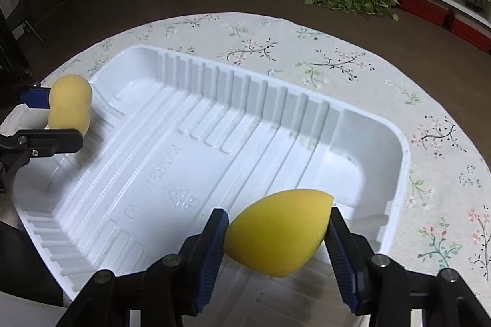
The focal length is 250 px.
Estimate how far from the lens the bright yellow egg-shaped sponge at (274, 236) is. Give it in m. Return JSON. Answer: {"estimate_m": 0.102}
Is the bright yellow egg-shaped sponge at (274, 236) small enough across to fit a 0.02 m opening? Return JSON. Answer: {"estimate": false}
distance camera the white tray
Give it in m. Return JSON. Answer: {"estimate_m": 0.181}
